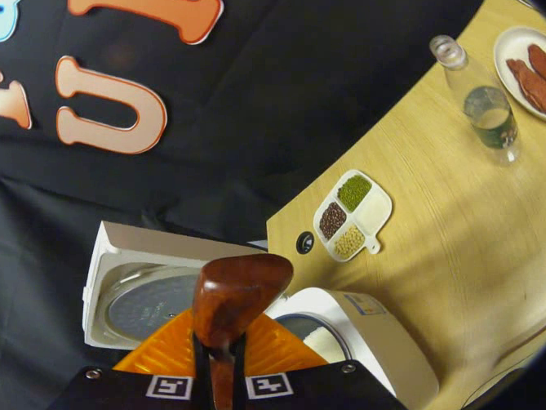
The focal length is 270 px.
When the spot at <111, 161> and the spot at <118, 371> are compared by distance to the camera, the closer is the spot at <118, 371>.
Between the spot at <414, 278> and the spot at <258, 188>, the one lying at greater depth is the spot at <258, 188>.
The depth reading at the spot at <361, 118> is 58 cm.
